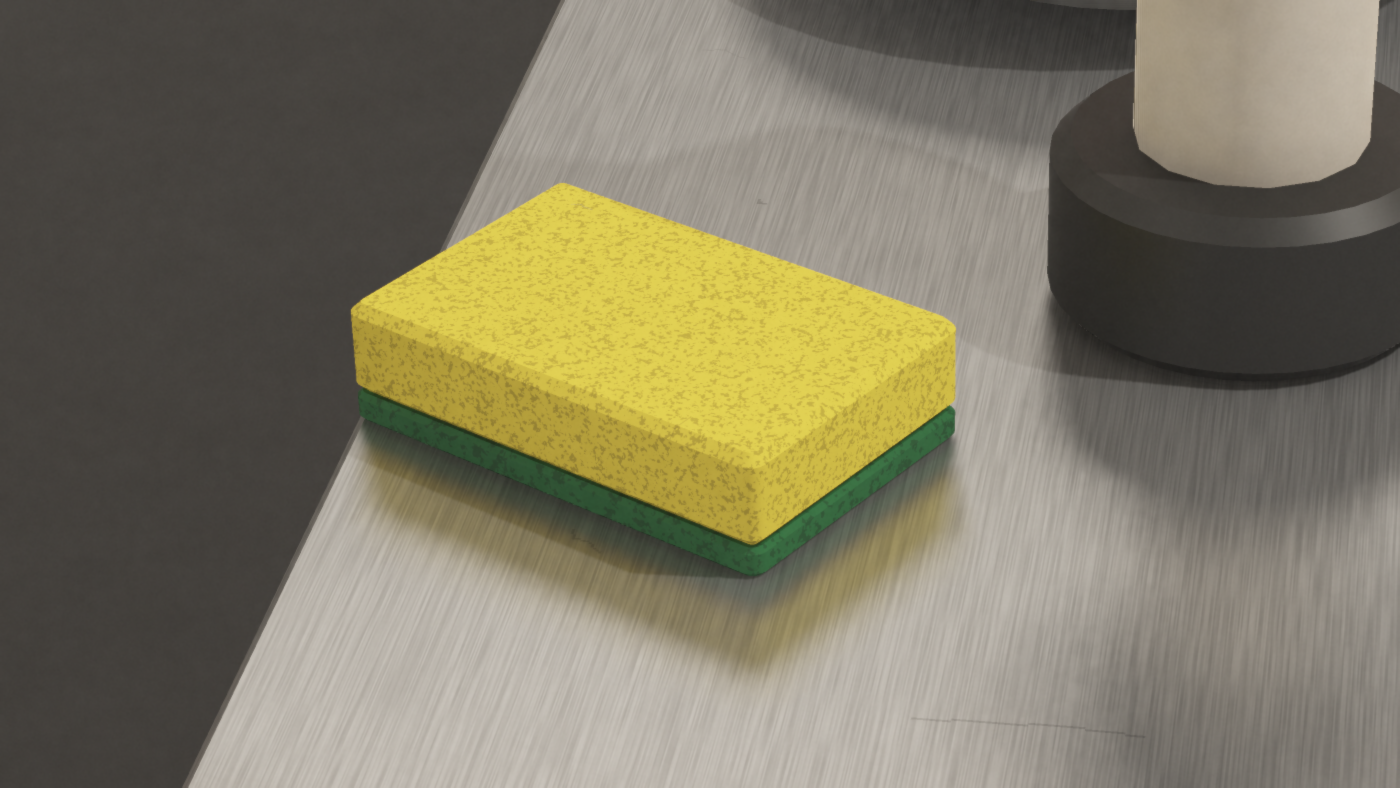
So how far away from us is the sponge @ x=657, y=375 in this picture? Measure in centimetres. Digits only. 70.9
So how far away from us is the spot at x=471, y=377 in this picture? Measure in centimetres. Digits only. 72.1
So how far away from us is the spot at x=1263, y=56 in this picture? Measure in centimetres. Digits only. 72.9
So how far away from us is the spot at x=1312, y=658 in this picture? Measure in centimetres. Digits only. 67.1
So how far away from us is the spot at x=1141, y=85 in this picture? Measure in centimetres. Digits only. 75.0
